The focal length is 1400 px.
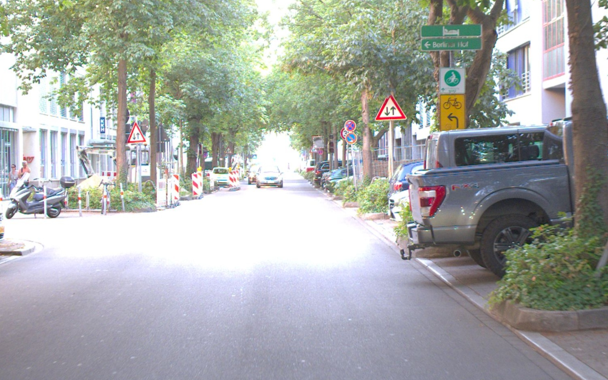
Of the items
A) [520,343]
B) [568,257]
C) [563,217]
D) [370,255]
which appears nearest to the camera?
[520,343]

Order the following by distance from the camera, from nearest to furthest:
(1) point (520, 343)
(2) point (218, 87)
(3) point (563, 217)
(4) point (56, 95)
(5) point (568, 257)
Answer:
(1) point (520, 343), (5) point (568, 257), (3) point (563, 217), (4) point (56, 95), (2) point (218, 87)

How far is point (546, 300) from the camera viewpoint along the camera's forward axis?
1274 centimetres

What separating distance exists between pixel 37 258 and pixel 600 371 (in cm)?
1433

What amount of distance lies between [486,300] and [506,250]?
6.22 ft

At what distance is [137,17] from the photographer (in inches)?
1739

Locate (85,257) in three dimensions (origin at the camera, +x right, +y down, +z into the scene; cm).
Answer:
(-357, 109, 2285)

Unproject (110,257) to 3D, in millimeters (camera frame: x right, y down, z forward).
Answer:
(-3170, 1091, 22986)

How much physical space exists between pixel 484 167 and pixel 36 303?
21.9 feet

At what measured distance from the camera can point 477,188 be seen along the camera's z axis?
17497mm

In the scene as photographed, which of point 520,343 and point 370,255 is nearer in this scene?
point 520,343

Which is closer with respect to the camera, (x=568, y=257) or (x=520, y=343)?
(x=520, y=343)

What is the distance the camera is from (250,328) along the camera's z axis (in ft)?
42.2

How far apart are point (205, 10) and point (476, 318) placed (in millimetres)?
32552

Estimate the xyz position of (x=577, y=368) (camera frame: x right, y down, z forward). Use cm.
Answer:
(204, 132, 1043)

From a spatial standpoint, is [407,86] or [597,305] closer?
[597,305]

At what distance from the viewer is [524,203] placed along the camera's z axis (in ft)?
58.3

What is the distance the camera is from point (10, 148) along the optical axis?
189 ft

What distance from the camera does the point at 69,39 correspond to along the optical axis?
4540cm

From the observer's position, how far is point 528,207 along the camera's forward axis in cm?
1774

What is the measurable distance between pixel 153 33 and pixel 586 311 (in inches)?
1538

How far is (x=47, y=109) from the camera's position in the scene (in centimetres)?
6546

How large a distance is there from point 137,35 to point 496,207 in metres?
32.5
